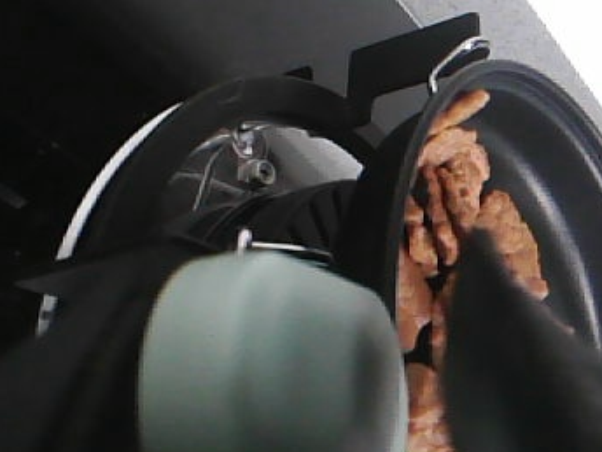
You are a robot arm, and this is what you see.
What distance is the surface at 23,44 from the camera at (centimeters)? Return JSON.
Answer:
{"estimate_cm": 21.4}
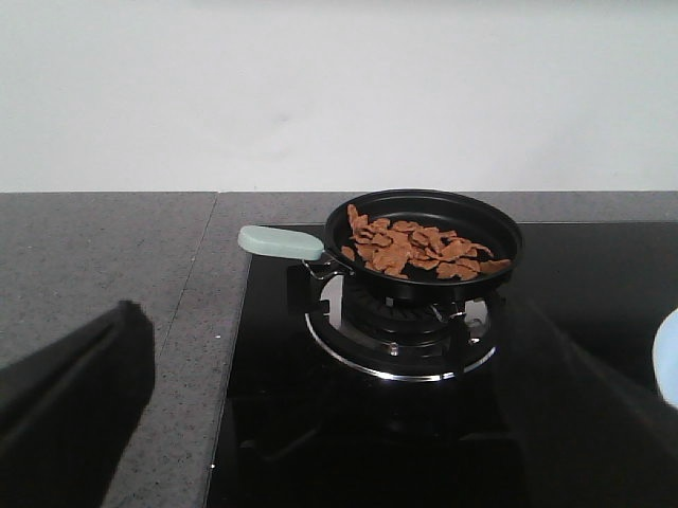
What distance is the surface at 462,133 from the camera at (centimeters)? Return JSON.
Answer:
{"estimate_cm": 68.5}
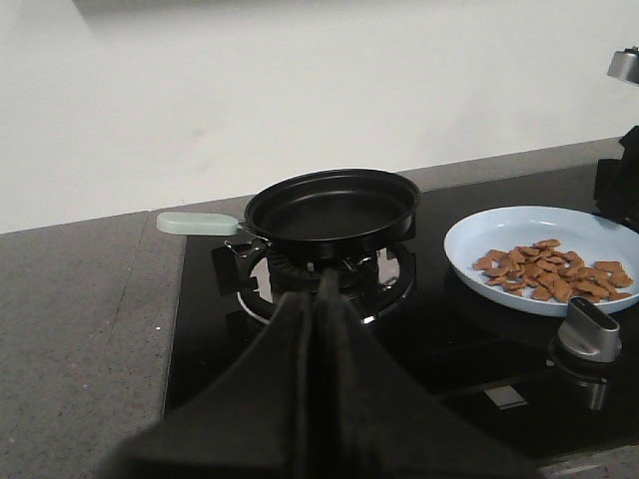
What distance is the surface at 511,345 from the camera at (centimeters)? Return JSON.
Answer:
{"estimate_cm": 38.9}
